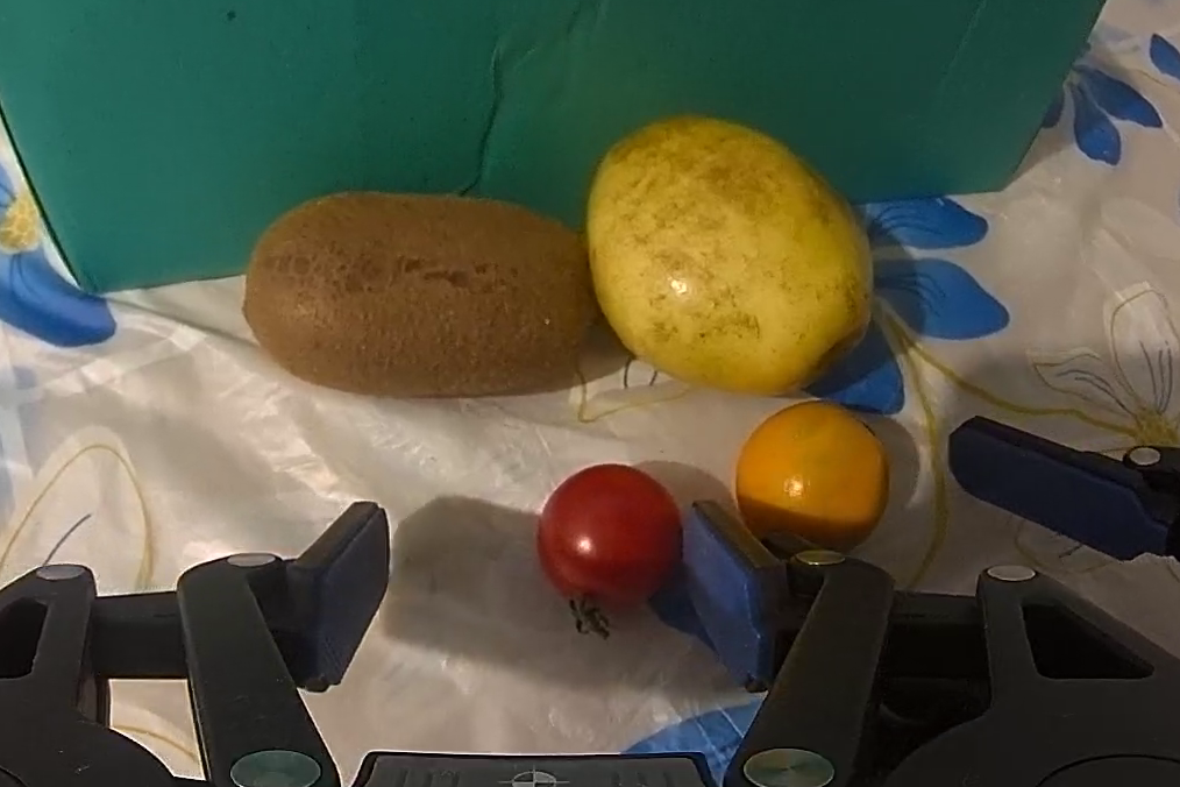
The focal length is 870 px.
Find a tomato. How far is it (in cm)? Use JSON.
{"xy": [608, 531], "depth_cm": 15.4}
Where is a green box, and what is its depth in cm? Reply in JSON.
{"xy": [530, 54], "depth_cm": 17.3}
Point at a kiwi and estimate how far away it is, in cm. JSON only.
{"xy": [419, 298], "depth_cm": 17.0}
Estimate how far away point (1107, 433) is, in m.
0.198
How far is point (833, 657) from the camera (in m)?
0.078
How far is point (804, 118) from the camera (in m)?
0.206
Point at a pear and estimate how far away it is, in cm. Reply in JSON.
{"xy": [727, 252], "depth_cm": 16.3}
